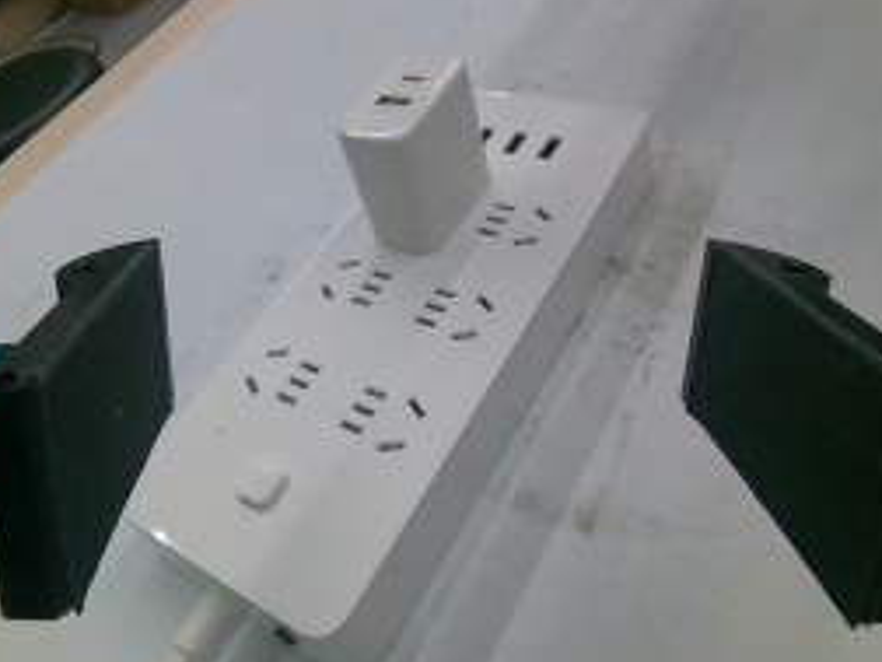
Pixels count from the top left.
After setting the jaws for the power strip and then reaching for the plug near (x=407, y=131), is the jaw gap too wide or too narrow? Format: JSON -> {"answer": "too wide"}
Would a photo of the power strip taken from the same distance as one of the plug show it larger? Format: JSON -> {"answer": "yes"}
